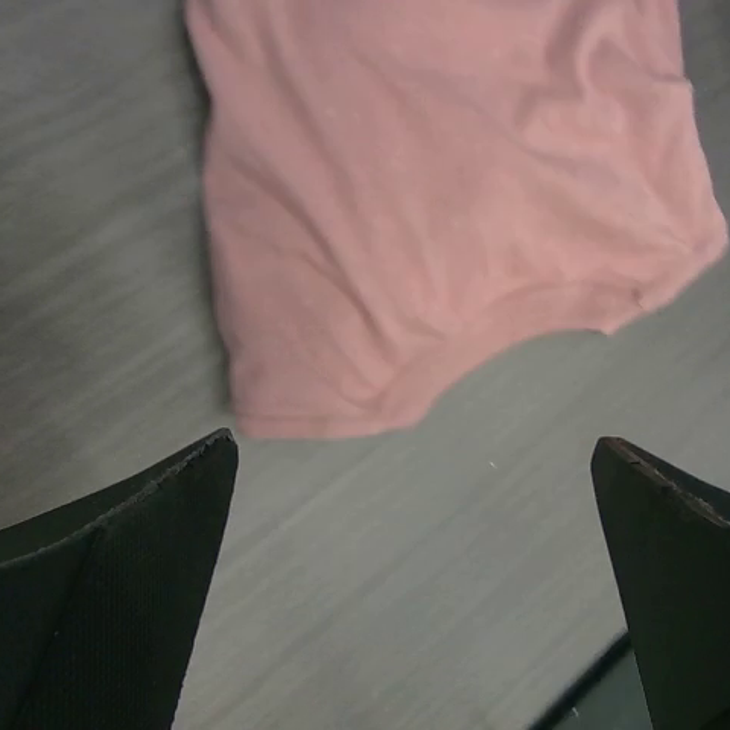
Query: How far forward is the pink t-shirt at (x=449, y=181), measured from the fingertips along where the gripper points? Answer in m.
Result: 0.153 m
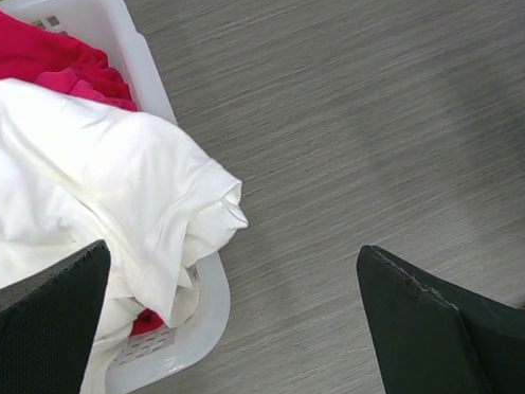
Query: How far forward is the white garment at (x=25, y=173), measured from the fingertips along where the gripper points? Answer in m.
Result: 0.069 m
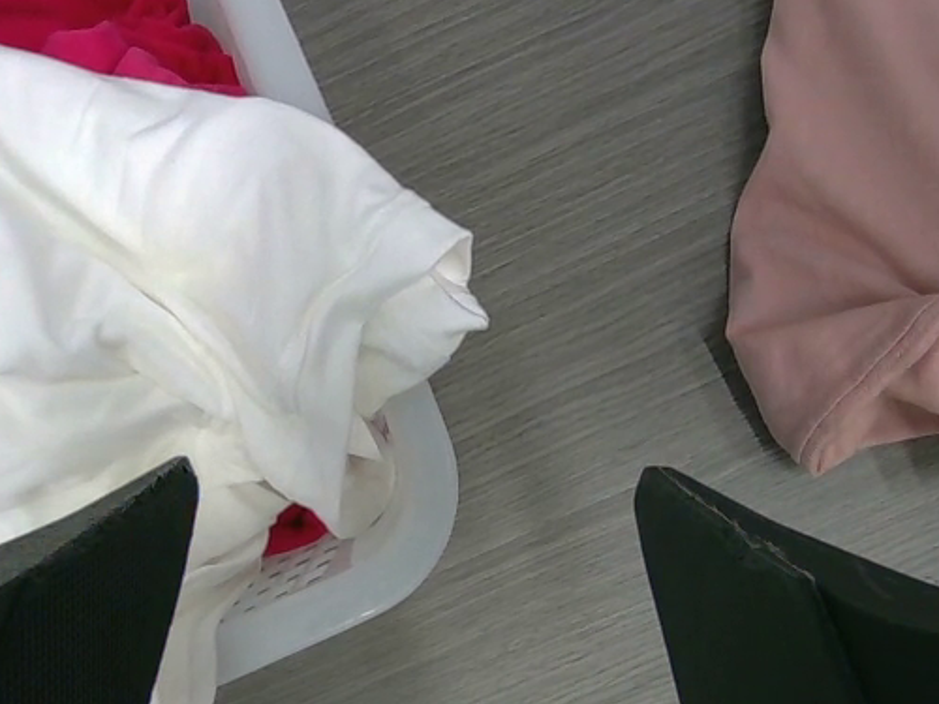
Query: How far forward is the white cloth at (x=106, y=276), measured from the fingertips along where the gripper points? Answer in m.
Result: 0.070 m
